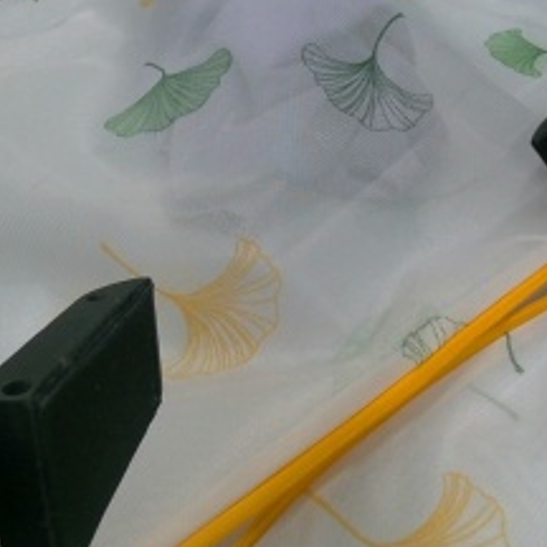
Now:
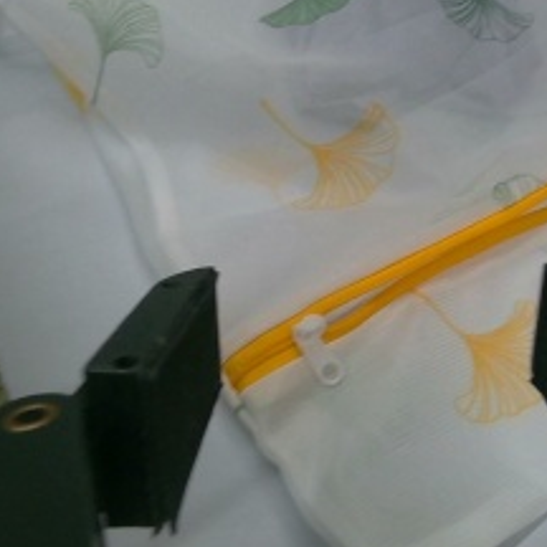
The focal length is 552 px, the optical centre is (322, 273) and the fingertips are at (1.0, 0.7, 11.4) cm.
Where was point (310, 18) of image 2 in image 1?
[164, 123]
